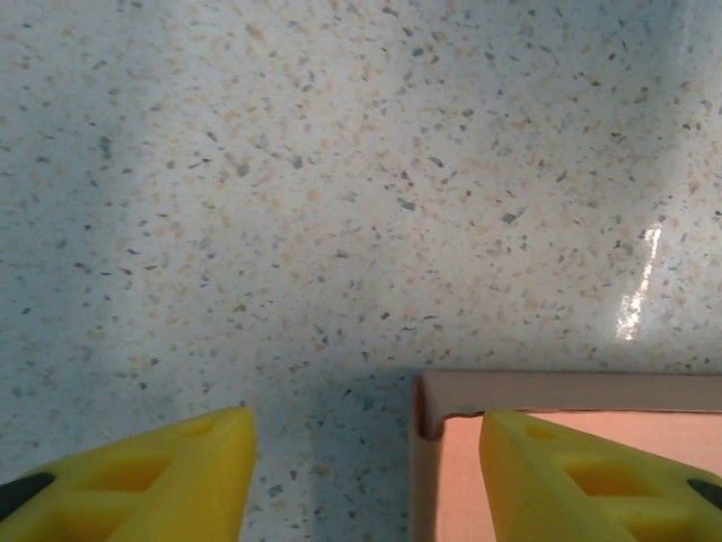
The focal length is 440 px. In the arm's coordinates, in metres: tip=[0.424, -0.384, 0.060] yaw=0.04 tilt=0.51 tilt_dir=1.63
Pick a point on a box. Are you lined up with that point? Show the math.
Box: pixel (666, 414)
Going straight down, the gripper lands at: (368, 386)
Offset right in the picture ≈ 0.079 m
Offset up in the picture ≈ -0.003 m
Picture right, in the arm's axes = (cos(yaw), sin(yaw)) = (cos(0.04), sin(0.04)) = (0.999, 0.040)
Picture up, in the arm's axes = (-sin(yaw), cos(yaw)) = (-0.040, 0.999)
Move = offset right · picture right + offset up · picture up = 0.079 · (0.999, 0.040) + (-0.003) · (-0.040, 0.999) = (0.079, 0.000) m
Target = tip + move = (0.424, -0.384) + (0.079, 0.000) = (0.503, -0.384) m
Distance to move = √(0.079² + 0.000²) = 0.079 m
Lined up (within 0.02 m)? 0.079 ≥ 0.02, so no
